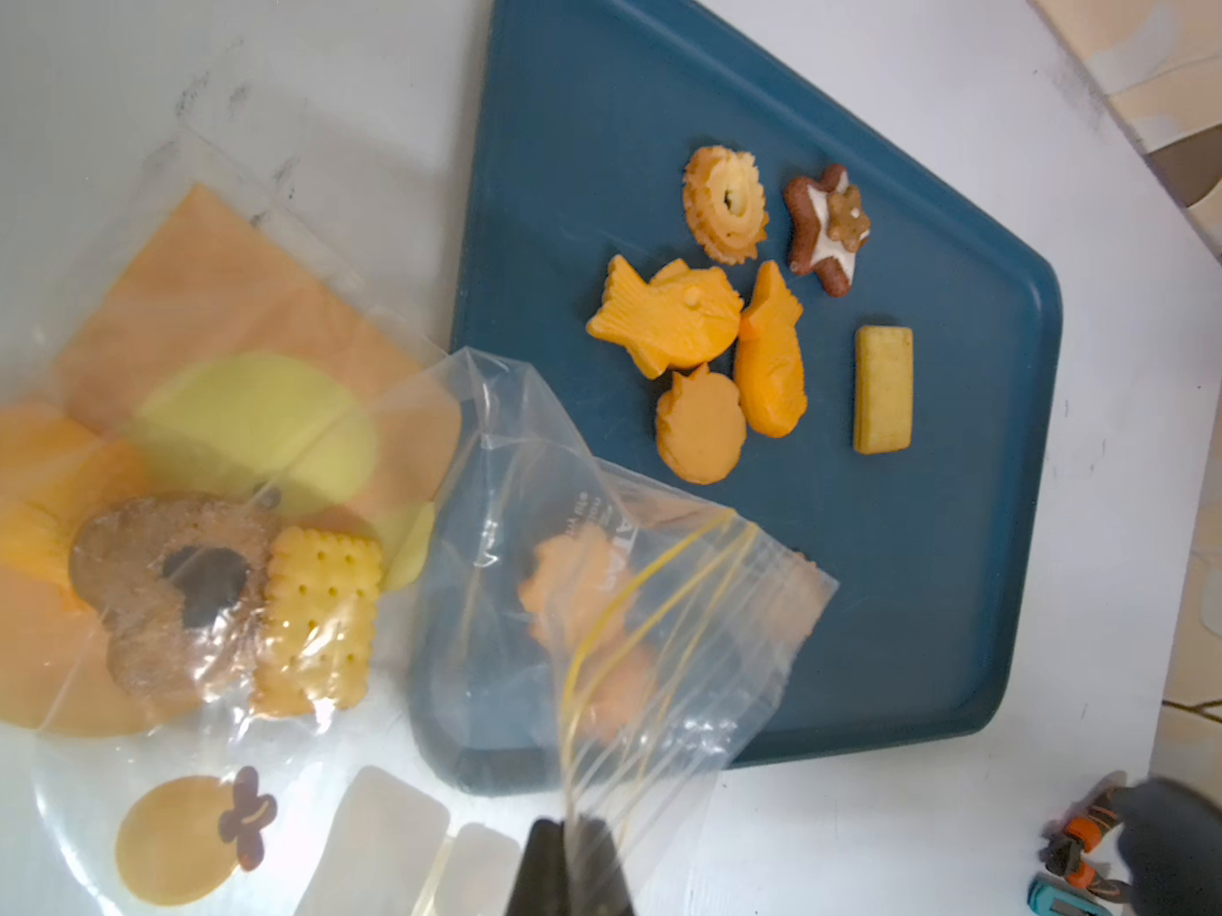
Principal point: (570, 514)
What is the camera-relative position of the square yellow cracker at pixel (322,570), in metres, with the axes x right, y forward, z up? (-0.067, 0.157, -0.013)
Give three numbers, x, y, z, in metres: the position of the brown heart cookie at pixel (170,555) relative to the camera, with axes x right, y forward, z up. (-0.099, 0.144, -0.009)
